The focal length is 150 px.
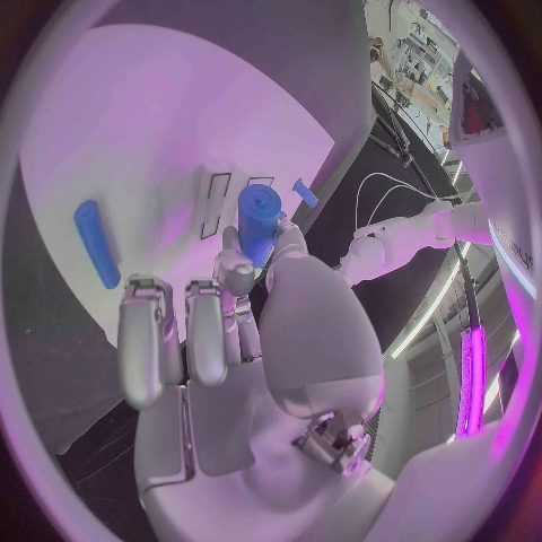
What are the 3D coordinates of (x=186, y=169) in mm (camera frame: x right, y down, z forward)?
(-55, -56, 89)

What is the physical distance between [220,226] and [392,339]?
133.0 centimetres

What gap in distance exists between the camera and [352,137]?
0.32m

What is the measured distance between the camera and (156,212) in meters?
0.09

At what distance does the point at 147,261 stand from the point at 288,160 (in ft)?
0.61

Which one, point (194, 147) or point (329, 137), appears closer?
point (194, 147)

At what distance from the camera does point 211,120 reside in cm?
7.8

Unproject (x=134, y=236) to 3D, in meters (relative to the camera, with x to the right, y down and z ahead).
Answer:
(-0.093, -0.019, 0.084)

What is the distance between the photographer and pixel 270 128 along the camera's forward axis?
121mm

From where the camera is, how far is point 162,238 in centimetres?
10.8

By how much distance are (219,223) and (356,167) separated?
2.309 feet

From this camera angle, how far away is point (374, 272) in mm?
324

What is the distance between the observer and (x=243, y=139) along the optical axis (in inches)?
4.28

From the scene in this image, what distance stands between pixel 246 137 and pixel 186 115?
57mm

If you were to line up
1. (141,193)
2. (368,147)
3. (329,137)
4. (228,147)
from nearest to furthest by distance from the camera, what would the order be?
(141,193) → (228,147) → (329,137) → (368,147)

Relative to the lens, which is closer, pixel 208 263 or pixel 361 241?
pixel 208 263

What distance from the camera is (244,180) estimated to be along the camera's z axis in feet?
0.41

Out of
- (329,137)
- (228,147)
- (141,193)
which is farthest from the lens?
(329,137)

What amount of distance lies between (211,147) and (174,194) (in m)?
0.04

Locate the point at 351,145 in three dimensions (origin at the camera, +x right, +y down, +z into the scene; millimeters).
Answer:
(263, -308, 364)

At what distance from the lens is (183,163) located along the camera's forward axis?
84 mm

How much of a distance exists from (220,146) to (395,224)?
43.7 centimetres

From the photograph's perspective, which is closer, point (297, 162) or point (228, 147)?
point (228, 147)
